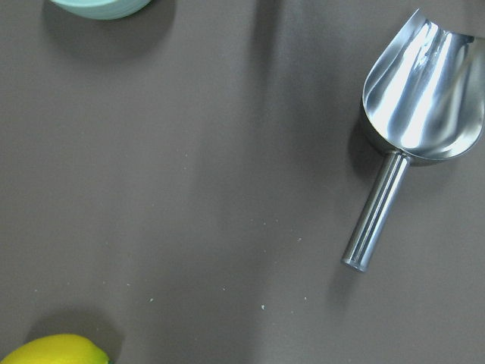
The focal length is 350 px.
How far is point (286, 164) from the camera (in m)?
0.32
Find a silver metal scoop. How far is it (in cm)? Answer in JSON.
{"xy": [423, 98], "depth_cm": 29.0}
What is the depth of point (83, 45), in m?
0.34
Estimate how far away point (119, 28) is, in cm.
34.3
